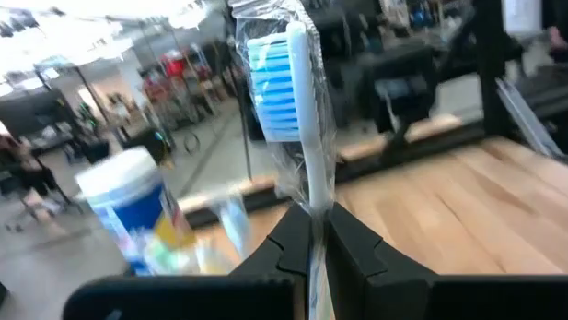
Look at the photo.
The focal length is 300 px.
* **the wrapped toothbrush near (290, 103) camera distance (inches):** 3.6
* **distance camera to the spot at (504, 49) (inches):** 20.3
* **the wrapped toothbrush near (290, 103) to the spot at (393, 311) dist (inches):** 2.4
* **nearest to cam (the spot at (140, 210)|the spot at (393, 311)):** spot at (393, 311)
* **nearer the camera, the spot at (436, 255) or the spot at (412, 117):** spot at (412, 117)
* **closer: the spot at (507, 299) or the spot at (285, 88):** spot at (507, 299)
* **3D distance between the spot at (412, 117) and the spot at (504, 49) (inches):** 14.9
